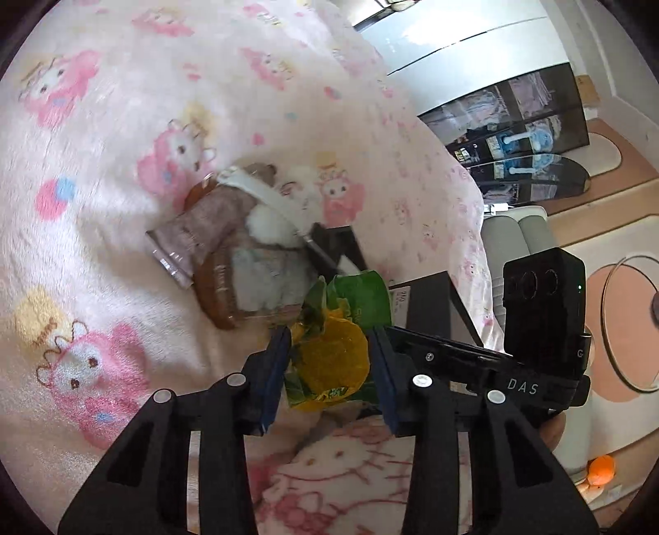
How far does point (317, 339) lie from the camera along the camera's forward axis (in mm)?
125

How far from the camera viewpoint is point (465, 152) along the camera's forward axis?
1.66 m

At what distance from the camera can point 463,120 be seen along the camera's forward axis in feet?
4.74

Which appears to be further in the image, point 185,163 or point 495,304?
point 495,304

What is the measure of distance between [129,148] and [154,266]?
79mm

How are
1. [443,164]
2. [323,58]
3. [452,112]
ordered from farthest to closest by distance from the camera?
[452,112] → [443,164] → [323,58]

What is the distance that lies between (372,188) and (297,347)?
28.9 cm

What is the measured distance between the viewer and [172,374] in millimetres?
116

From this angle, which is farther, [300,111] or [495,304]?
[495,304]

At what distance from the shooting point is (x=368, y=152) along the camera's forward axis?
0.36 m

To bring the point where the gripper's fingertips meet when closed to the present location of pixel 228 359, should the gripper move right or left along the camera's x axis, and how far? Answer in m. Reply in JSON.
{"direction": "left", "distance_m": 0.065}

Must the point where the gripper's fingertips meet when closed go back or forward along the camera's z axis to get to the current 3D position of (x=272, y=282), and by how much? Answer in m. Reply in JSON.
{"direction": "forward", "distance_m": 0.058}

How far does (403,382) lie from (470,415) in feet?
0.09

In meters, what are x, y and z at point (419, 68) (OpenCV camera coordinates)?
(0.611, -1.342, 1.213)

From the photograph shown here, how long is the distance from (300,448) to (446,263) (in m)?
0.60

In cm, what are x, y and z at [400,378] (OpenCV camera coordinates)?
(2.5, 3.7, 7.9)

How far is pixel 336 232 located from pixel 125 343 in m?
0.20

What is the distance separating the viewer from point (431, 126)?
156.9 centimetres

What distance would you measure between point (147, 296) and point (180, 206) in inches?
2.36

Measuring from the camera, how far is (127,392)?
92 mm

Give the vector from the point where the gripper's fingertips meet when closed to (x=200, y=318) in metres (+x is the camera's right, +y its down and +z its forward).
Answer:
(-0.078, -0.005, 0.009)

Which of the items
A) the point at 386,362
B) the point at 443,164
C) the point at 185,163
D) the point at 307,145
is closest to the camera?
the point at 386,362

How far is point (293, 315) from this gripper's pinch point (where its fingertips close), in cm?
7.9

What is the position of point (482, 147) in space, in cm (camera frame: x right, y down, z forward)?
(123.2, -97.1, 156.0)

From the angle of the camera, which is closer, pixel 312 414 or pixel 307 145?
pixel 312 414

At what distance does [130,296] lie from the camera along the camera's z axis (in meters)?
0.10

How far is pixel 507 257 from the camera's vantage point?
1.11 m
